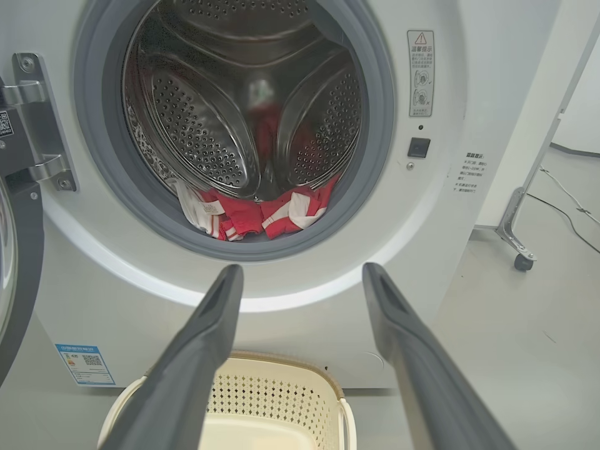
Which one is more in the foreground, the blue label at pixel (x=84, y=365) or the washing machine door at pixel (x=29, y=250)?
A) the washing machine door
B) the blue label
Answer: A
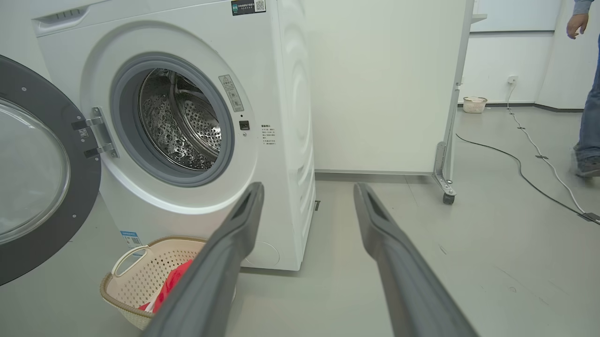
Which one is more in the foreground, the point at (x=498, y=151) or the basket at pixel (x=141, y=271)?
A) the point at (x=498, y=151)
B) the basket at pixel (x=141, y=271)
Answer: B
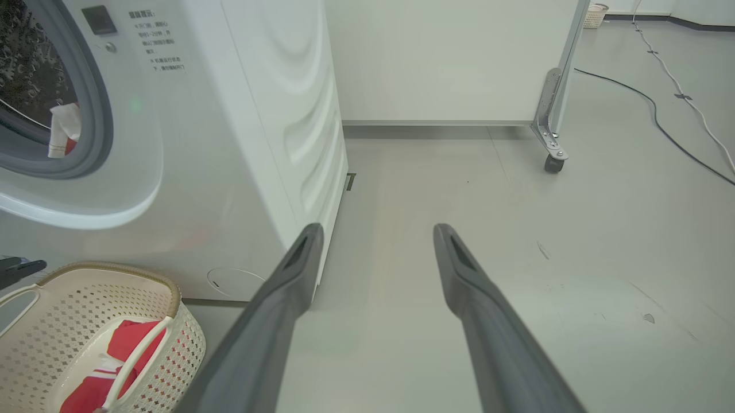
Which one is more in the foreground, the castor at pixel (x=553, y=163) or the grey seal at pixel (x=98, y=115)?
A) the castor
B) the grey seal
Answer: B
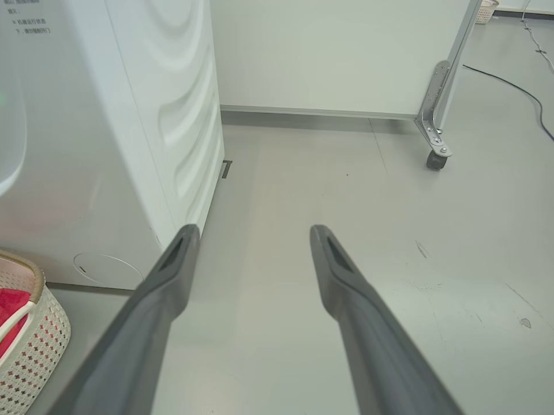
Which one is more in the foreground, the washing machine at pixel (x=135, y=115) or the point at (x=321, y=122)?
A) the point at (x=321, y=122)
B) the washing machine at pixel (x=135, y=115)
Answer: B
